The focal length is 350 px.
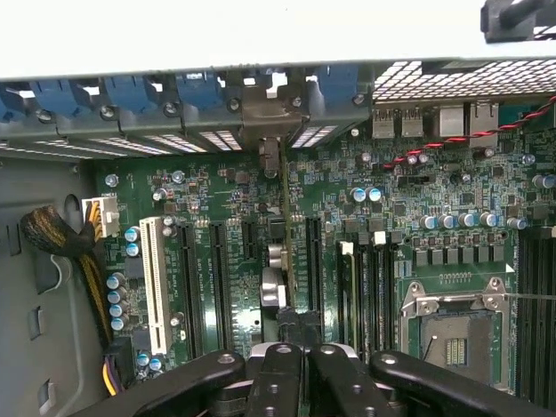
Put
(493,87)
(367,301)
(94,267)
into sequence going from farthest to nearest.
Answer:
(367,301) > (94,267) > (493,87)

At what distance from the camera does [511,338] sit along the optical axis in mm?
240

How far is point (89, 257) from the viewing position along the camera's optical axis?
8.04 inches

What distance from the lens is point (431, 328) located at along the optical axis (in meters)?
0.235

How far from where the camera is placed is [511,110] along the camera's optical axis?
21.5cm

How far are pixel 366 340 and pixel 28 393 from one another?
0.192 metres

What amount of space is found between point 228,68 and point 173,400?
0.079 meters

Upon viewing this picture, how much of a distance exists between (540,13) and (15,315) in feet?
0.701

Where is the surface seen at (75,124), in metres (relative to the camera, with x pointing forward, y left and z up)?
(0.113, 0.066, 0.027)

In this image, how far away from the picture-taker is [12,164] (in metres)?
0.159

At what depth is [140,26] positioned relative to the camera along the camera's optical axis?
72 mm

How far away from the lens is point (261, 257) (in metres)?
0.229

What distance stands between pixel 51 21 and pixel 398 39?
0.072 m

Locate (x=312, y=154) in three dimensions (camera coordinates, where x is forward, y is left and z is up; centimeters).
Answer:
(22.5, -2.2, 3.5)

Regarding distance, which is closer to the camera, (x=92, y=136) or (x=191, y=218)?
(x=92, y=136)

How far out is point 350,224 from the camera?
0.226m

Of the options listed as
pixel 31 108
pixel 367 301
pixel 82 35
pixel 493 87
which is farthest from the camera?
pixel 367 301

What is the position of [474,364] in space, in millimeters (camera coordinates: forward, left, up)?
(239, -137, -109)

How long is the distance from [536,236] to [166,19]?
247 mm

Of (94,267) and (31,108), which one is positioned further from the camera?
(94,267)

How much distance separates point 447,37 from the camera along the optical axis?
75 mm

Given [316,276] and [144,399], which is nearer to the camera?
[144,399]

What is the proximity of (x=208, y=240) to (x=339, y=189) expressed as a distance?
0.091m
